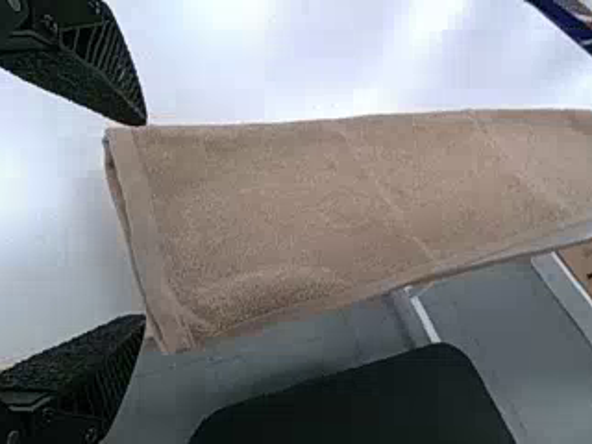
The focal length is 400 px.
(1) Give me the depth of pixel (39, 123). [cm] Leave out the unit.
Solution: 27.6
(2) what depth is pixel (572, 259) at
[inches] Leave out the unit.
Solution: 60.8
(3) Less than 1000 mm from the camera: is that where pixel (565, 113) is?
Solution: yes
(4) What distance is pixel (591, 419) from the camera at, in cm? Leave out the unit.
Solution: 126.8
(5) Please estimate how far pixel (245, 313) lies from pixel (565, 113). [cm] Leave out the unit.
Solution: 54.5
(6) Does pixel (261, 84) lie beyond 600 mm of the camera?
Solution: no
